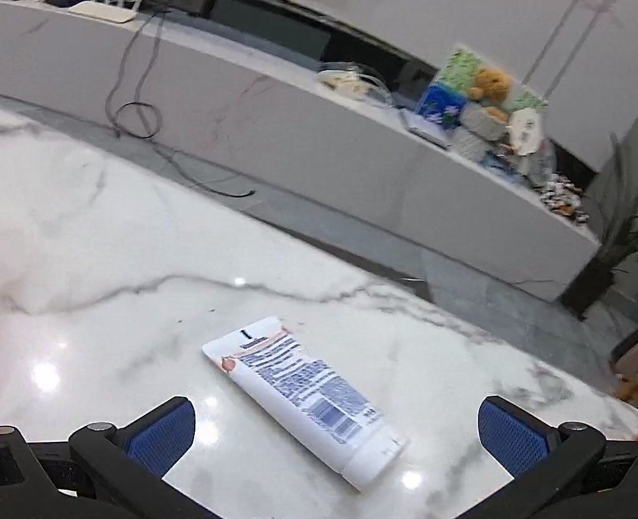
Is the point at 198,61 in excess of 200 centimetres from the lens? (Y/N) N
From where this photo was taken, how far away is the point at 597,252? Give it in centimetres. 148.1 centimetres
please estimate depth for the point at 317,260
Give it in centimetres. 34.4 centimetres
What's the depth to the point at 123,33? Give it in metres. 0.985 metres
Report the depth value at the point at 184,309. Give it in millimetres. 249 millimetres
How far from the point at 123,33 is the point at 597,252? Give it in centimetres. 174.7 centimetres
